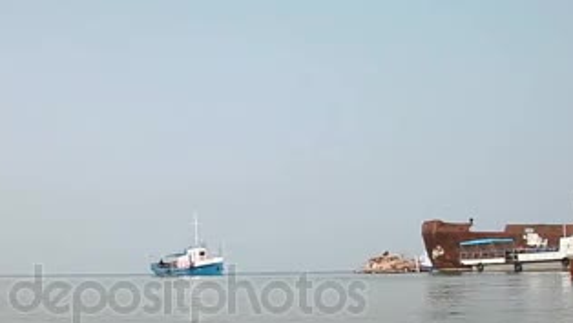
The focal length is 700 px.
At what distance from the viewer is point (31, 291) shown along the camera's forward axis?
179ft

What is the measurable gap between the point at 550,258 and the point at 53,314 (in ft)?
193

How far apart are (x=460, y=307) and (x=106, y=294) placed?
31.0 metres

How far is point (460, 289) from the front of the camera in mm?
45291

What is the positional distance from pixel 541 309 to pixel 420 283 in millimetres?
37347

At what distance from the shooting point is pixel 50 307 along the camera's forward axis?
101 ft

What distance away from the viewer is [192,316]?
83.6 feet

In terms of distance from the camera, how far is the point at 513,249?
82.6m

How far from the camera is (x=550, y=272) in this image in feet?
245

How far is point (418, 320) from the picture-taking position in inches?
875

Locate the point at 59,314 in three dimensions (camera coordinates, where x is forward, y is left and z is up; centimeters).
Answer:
(2578, 870, -590)

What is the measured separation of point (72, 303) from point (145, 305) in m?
4.05

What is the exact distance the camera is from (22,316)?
25.1 m

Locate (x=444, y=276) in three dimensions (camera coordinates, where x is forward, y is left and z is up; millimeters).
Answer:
(80479, -17192, -12857)

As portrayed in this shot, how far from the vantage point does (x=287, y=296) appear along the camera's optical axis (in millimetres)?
43687

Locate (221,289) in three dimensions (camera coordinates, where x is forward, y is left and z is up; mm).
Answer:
(59520, 5610, -11003)
